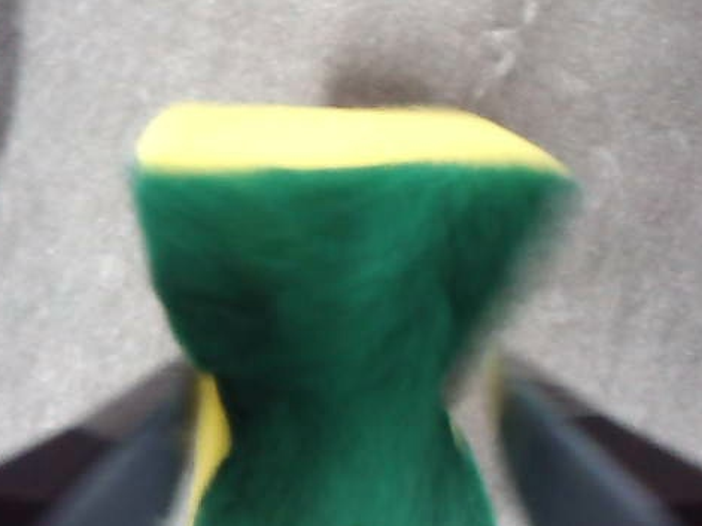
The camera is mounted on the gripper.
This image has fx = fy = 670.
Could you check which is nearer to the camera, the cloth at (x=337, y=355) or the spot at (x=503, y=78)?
the cloth at (x=337, y=355)

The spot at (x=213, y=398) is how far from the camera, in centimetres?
approx. 13.2 centimetres

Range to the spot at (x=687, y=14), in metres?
approx. 0.155 metres

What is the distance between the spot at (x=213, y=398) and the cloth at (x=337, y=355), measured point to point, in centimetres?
approx. 2.6 centimetres

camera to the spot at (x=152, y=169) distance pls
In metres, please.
approx. 0.131 metres

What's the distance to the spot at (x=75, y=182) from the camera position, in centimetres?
approx. 17.1 centimetres

